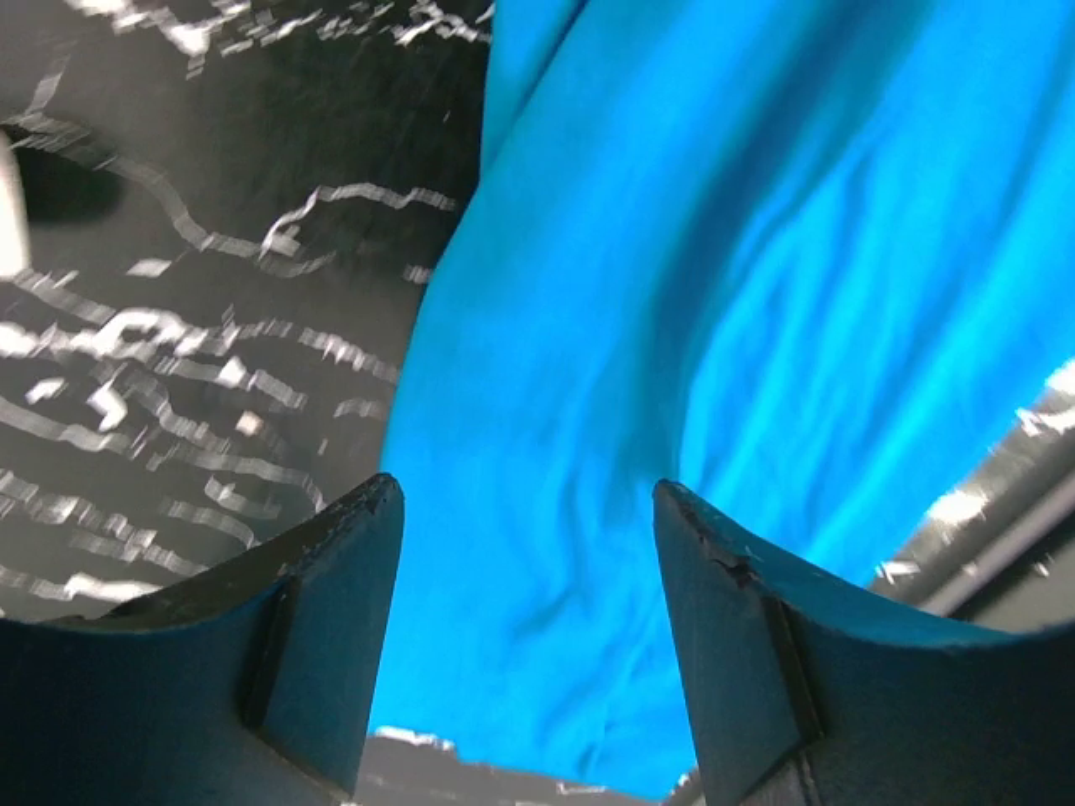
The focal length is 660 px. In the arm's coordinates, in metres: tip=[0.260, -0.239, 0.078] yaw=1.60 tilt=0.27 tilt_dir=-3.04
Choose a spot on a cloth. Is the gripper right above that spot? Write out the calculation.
Cloth: at (756, 267)
Going straight down, the gripper lands at: (538, 362)
Error right in the picture ≈ 0.060 m
Error up in the picture ≈ 0.031 m
Picture right, in the arm's axes = (cos(yaw), sin(yaw)) = (cos(1.60), sin(1.60)) = (-0.029, 1.000)
Picture up, in the arm's axes = (-sin(yaw), cos(yaw)) = (-1.000, -0.029)
Move = error right × picture right + error up × picture up = 0.060 × (-0.029, 1.000) + 0.031 × (-1.000, -0.029) = (-0.033, 0.059) m
Goal = tip + move = (0.260, -0.239) + (-0.033, 0.059) = (0.227, -0.180) m
Distance to move = √((-0.033)² + 0.059²) = 0.068 m
Lined up (within 0.02 m)? 0.068 ≥ 0.02, so no
